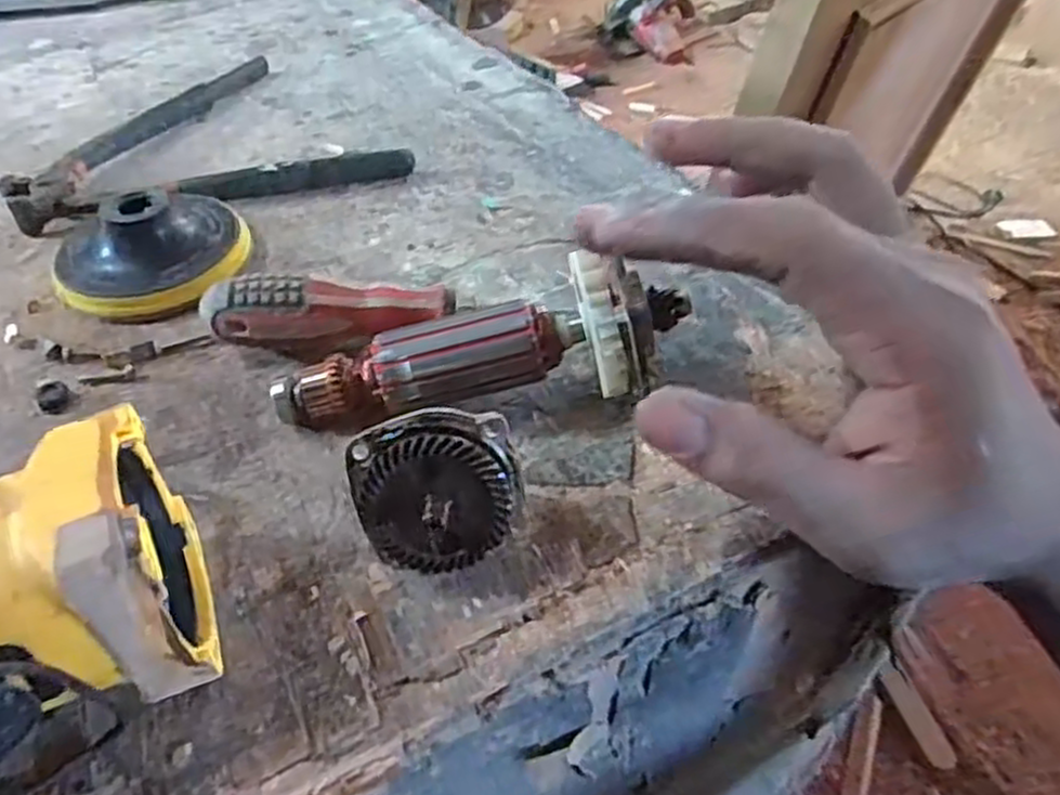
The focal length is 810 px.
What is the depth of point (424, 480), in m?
0.234
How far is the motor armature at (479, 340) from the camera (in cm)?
29.9
